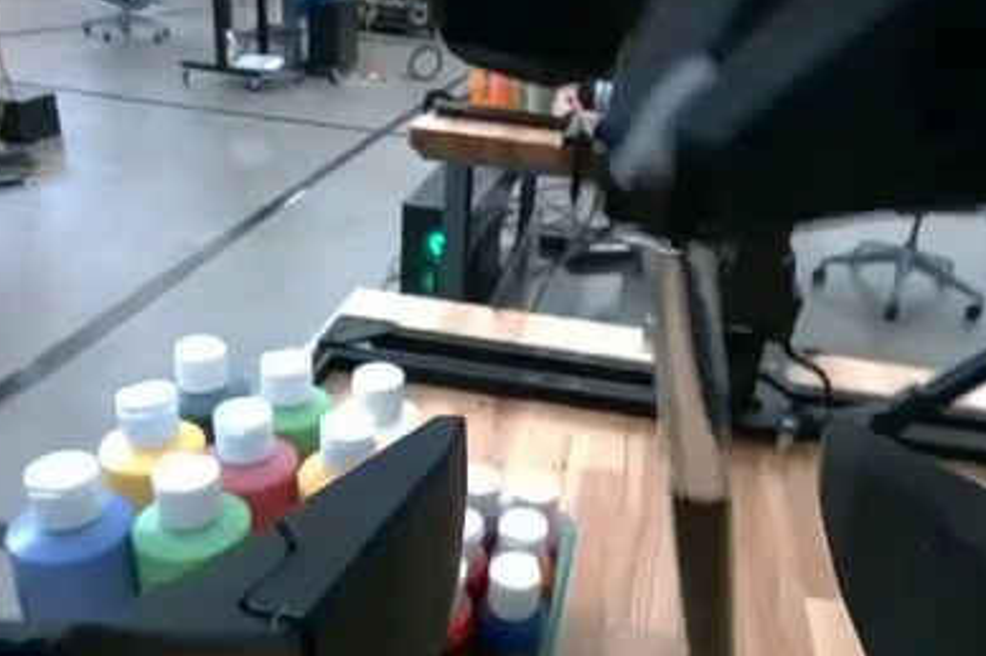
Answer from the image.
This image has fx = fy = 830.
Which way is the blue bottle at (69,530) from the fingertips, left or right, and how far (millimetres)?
Left: 224 millimeters

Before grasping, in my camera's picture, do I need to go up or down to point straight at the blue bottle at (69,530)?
Down

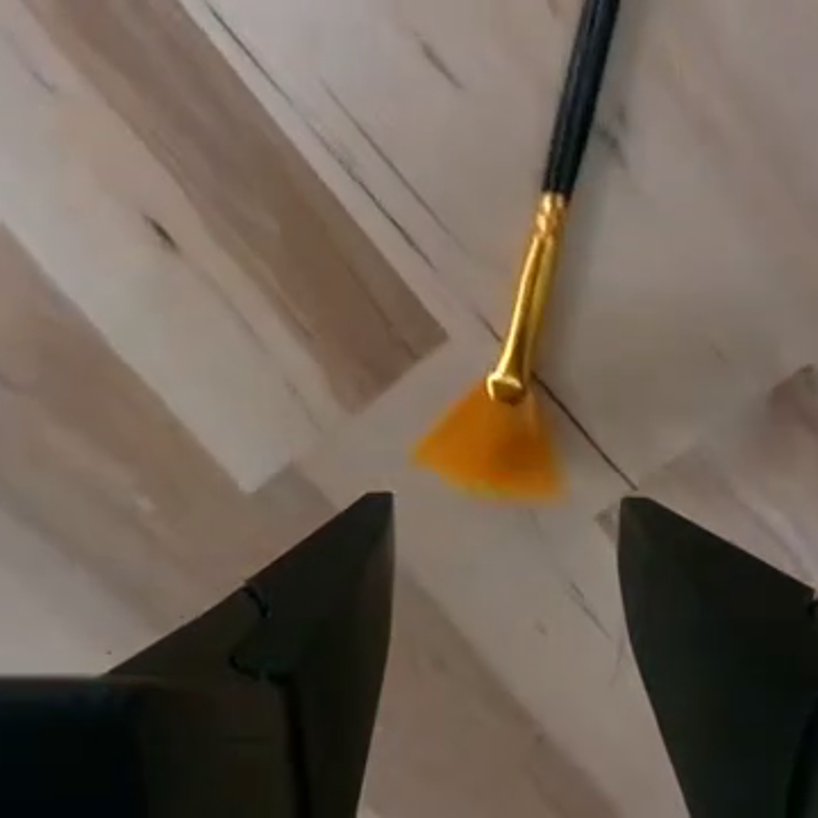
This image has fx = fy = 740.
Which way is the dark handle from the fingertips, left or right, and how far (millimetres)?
Right: 11 millimeters

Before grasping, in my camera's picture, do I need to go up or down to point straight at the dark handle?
Up

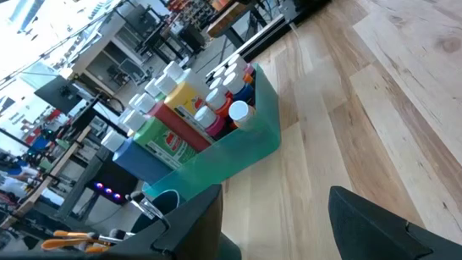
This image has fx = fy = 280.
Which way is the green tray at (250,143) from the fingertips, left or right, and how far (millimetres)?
Left: 18 millimeters

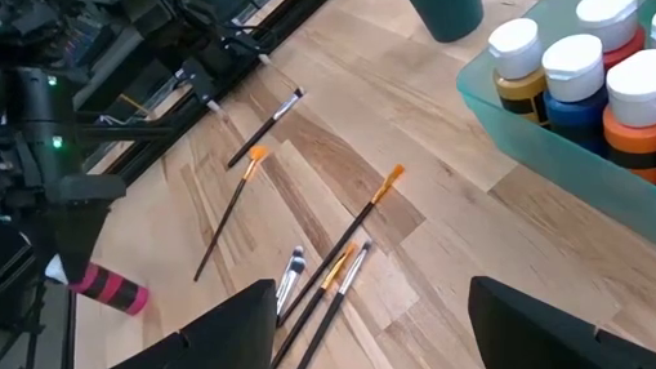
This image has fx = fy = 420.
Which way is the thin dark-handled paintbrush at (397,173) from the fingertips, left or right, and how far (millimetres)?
Right: 39 millimeters

